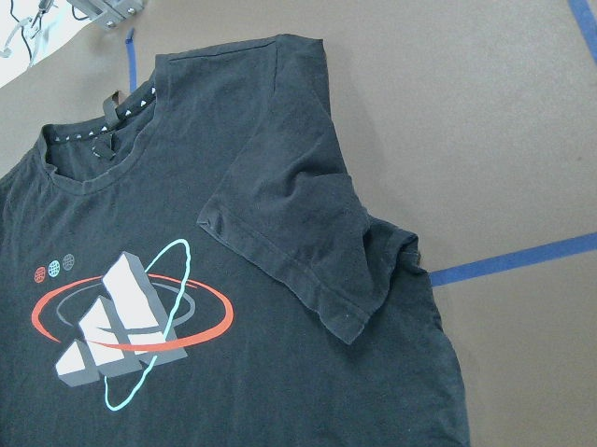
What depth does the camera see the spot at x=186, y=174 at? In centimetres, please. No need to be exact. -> 41 centimetres
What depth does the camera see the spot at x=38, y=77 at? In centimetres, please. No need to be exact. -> 56 centimetres
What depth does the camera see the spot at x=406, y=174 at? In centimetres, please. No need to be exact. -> 32 centimetres
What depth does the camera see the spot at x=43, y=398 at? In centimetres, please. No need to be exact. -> 43 centimetres
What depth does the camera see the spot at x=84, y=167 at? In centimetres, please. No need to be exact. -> 48 centimetres
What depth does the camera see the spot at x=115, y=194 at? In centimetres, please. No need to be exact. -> 45 centimetres
